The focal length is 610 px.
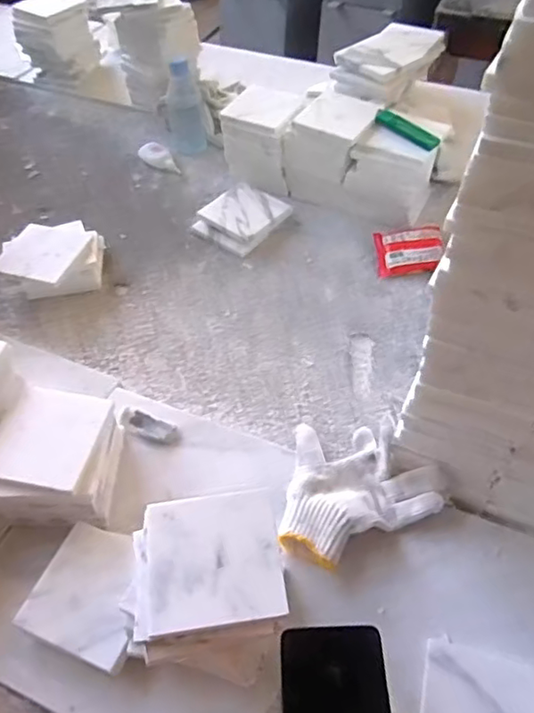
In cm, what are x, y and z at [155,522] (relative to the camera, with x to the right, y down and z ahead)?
(-8.9, 13.3, 49.2)

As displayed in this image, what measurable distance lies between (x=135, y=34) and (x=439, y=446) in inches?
33.85

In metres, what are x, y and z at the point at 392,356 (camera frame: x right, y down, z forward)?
(0.158, 0.000, 0.764)

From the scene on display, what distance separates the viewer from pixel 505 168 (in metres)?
0.347

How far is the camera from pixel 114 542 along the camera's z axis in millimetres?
589

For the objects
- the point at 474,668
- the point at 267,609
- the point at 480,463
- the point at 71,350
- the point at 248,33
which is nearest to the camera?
the point at 267,609

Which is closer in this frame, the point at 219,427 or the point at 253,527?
the point at 253,527

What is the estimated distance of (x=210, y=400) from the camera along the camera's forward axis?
72.8cm

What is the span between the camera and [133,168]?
1.046 meters

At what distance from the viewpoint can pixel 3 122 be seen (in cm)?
116.8

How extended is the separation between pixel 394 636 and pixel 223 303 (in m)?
0.457

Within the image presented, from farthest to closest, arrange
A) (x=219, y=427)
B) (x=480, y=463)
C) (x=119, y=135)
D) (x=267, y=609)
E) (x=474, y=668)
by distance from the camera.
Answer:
1. (x=119, y=135)
2. (x=219, y=427)
3. (x=480, y=463)
4. (x=474, y=668)
5. (x=267, y=609)

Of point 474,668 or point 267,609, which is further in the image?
point 474,668

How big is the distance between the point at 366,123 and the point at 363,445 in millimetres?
481

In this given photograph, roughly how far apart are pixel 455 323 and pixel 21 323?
1.935 ft

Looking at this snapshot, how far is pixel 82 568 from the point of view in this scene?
57.1cm

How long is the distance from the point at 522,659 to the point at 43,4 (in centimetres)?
129.5

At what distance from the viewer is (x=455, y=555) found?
58.8 cm

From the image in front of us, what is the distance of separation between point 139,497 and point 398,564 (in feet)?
0.881

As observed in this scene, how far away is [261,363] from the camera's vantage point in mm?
761

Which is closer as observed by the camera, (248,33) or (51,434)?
(51,434)

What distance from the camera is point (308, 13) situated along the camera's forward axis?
239.0 centimetres

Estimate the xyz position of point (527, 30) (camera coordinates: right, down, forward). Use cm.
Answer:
(12.9, -16.2, 29.6)
